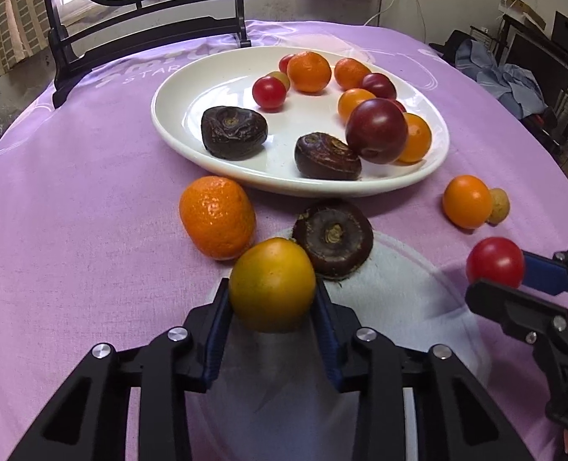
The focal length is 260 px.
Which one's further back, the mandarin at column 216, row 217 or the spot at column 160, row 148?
The spot at column 160, row 148
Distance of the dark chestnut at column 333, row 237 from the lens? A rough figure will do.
5 inches
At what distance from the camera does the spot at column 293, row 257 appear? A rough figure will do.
4 inches
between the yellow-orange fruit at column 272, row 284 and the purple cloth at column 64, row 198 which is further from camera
The purple cloth
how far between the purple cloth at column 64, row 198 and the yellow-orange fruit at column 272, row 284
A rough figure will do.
8 inches
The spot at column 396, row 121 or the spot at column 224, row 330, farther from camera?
The spot at column 396, row 121
